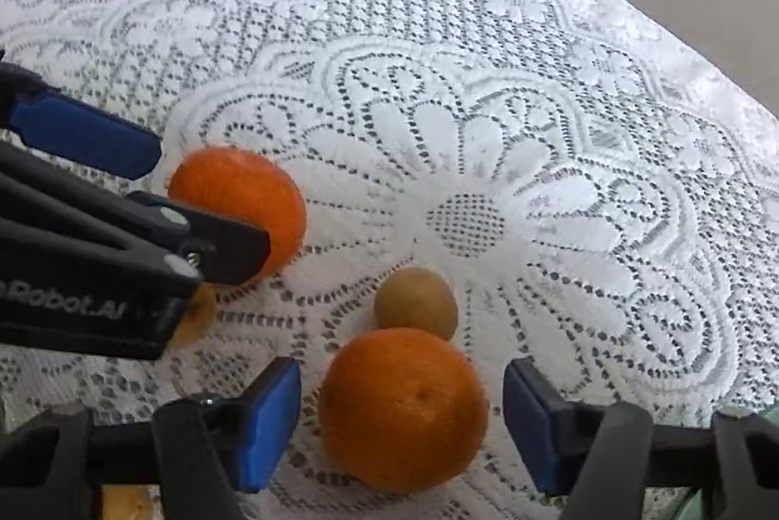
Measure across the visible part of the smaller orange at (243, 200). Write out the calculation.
Actual size ≈ 4.6 cm
Endpoints: (197, 150), (294, 256)
Size in the image = √((294 − 197)² + (256 − 150)²) = 144 px
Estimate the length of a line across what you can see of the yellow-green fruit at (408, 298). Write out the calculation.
Actual size ≈ 2.6 cm
Endpoints: (376, 293), (457, 308)
Size in the image = √((457 − 376)² + (308 − 293)²) = 82 px
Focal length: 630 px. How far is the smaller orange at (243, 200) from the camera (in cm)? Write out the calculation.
Distance = focal length × actual size ÷ size in the image = 630 × 4.6 ÷ 144 = 20.1 cm
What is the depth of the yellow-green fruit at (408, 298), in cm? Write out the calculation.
Distance = focal length × actual size ÷ size in the image = 630 × 2.6 ÷ 82 = 20.0 cm
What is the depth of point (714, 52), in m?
0.43
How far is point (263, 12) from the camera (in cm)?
31.0
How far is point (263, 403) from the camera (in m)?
0.11
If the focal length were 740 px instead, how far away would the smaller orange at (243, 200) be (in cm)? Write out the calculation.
Distance = focal length × actual size ÷ size in the image = 740 × 4.6 ÷ 144 = 23.6 cm
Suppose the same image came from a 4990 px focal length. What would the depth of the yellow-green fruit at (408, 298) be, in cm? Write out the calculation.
Distance = focal length × actual size ÷ size in the image = 4990 × 2.6 ÷ 82 = 158.2 cm
